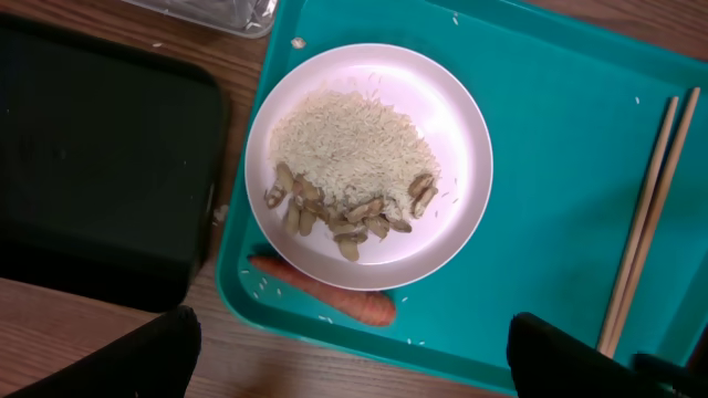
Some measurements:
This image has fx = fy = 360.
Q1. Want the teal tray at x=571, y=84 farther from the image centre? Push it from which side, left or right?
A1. left

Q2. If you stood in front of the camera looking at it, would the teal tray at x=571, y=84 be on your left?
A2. yes

